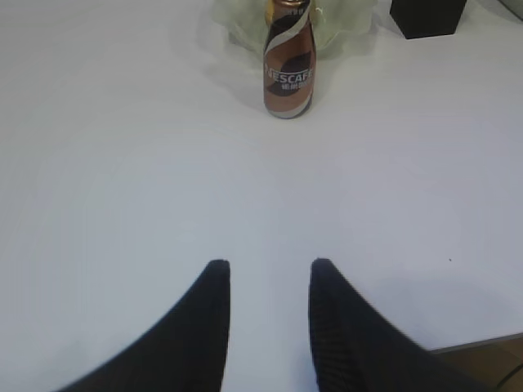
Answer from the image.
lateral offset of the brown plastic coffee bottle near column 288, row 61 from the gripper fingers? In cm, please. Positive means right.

2.2

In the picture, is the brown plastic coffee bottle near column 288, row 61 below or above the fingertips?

above

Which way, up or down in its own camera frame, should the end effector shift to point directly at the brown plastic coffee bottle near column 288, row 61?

up

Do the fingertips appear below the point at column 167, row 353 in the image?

no

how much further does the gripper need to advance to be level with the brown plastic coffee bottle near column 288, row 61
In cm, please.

32.6

